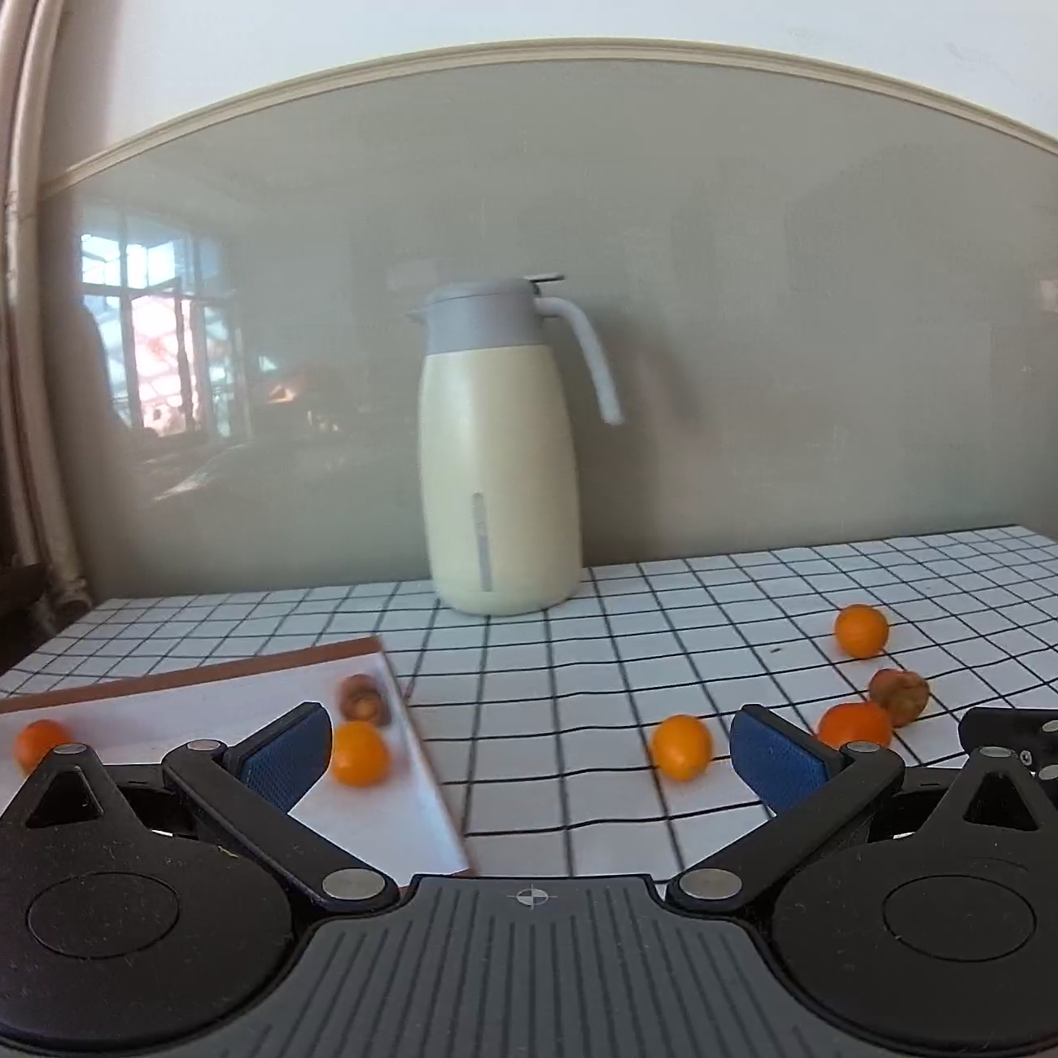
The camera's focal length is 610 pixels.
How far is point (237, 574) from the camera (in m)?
0.65
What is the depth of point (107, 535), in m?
0.63
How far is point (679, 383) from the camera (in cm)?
59.5
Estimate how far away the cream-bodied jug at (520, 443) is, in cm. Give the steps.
True span ≈ 27.0 cm
Endpoints: (512, 279), (529, 609)
Span in the image = sqrt((529 - 512)^2 + (609 - 279)^2) = 330 px
Depth = focal length * true span / span in the image = 610 * 27.0 / 330 = 49.9 cm
